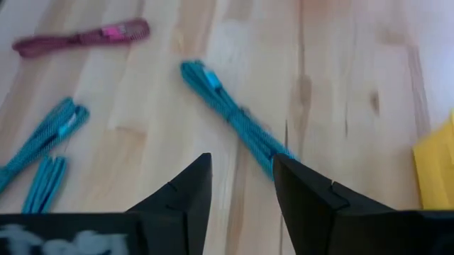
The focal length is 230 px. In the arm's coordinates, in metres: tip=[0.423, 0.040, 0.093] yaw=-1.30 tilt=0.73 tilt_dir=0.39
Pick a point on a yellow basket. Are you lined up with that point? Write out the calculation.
Yellow basket: pixel (434, 149)
Spot straight below the gripper: (249, 189)
Error right in the image ≈ 0.144 m
Error up in the image ≈ 0.026 m
Image right, in the arm's axes = (cos(yaw), sin(yaw)) = (cos(-1.30), sin(-1.30)) = (0.267, -0.964)
Image up, in the arm's axes = (-sin(yaw), cos(yaw)) = (0.964, 0.267)
Move = error right * image right + error up * image up = 0.144 * (0.267, -0.964) + 0.026 * (0.964, 0.267) = (0.064, -0.132) m
Goal = tip + move = (0.423, 0.040) + (0.064, -0.132) = (0.487, -0.092) m
Distance to move = sqrt(0.064^2 + (-0.132)^2) = 0.147 m
Lined up (within 0.02 m)? 0.147 >= 0.02, so no
